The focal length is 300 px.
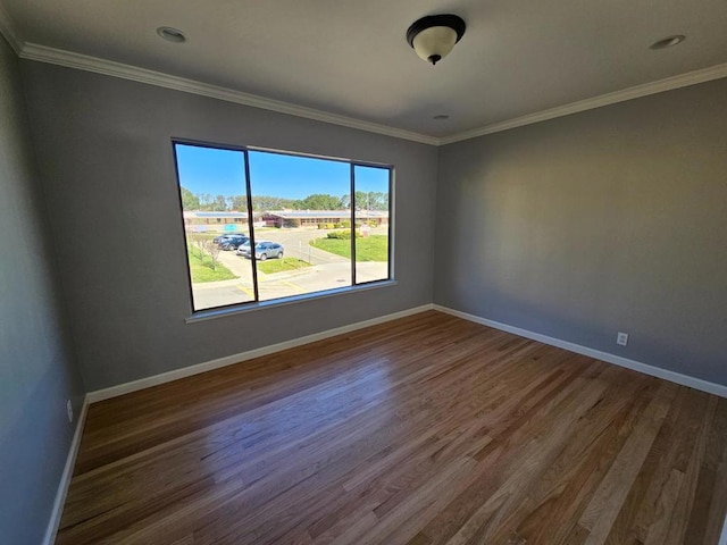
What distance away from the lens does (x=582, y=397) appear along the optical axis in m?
2.46

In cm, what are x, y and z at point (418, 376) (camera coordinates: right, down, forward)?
(52, 98, 281)

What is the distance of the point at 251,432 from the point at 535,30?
126 inches

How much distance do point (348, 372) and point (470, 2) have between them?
2834 millimetres

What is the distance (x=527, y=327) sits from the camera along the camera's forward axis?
145 inches

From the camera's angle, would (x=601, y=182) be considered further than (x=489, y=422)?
Yes

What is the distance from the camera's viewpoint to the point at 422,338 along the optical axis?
3682mm

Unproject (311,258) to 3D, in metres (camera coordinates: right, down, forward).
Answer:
(-0.64, -0.17, 3.65)

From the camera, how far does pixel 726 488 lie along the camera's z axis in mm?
1627

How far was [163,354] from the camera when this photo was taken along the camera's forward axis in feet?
8.77

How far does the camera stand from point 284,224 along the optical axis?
3.33 meters

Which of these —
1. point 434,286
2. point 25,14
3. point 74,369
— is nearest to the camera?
point 25,14

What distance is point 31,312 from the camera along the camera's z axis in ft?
5.12

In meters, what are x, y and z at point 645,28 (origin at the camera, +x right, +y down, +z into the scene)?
(1.71, -1.48, 1.80)

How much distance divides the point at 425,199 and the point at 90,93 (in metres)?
3.71

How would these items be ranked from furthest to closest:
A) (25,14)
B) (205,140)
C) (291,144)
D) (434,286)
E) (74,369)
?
(434,286) → (291,144) → (205,140) → (74,369) → (25,14)

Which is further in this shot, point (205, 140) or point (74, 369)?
point (205, 140)

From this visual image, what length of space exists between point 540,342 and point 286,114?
3831 millimetres

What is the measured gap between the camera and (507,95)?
9.15 feet

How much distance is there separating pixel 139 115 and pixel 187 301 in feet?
5.15

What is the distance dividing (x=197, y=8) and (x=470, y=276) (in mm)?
3902

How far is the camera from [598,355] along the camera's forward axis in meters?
3.12

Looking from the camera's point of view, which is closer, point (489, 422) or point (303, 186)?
point (489, 422)
